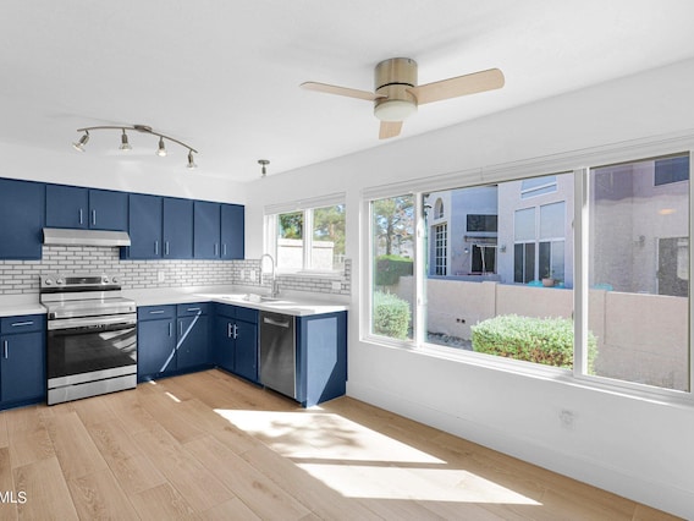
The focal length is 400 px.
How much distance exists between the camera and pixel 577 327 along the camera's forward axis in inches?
106

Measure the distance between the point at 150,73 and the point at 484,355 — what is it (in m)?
2.99

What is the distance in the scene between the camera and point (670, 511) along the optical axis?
7.41 ft

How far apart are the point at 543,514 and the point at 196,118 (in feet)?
11.2

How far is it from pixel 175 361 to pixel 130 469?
2.01 meters

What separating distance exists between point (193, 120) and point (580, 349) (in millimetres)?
3201

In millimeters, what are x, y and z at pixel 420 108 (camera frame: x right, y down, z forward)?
(513, -1064, 2822)

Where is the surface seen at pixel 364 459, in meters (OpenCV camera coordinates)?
(0.12, 1.38, 2.78)

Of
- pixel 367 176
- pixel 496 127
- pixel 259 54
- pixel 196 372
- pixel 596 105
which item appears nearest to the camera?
pixel 259 54

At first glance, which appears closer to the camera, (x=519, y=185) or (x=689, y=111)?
(x=689, y=111)

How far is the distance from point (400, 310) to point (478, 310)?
749 mm

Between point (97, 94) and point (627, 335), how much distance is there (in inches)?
145

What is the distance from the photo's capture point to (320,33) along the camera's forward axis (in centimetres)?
190

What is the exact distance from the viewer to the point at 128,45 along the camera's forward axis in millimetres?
1975

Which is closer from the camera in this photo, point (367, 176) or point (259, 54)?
point (259, 54)

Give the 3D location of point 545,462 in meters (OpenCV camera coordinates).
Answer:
(1.31, 1.34, 2.70)

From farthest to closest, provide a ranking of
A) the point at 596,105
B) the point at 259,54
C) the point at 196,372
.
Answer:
the point at 196,372 → the point at 596,105 → the point at 259,54

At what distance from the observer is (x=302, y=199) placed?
4603 mm

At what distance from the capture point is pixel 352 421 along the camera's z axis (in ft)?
11.1

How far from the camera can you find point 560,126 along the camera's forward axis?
265 centimetres

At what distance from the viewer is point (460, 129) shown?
3145 mm

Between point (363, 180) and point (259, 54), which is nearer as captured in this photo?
point (259, 54)

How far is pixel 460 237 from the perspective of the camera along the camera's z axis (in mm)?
3333
